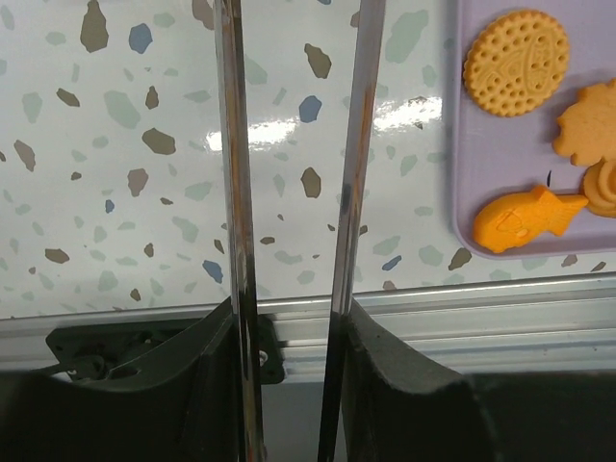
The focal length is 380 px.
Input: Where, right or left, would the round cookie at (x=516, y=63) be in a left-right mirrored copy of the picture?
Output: left
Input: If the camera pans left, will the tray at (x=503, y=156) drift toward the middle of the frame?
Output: no
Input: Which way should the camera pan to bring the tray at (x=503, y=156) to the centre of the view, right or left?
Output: right
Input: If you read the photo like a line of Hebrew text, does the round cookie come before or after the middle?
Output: before
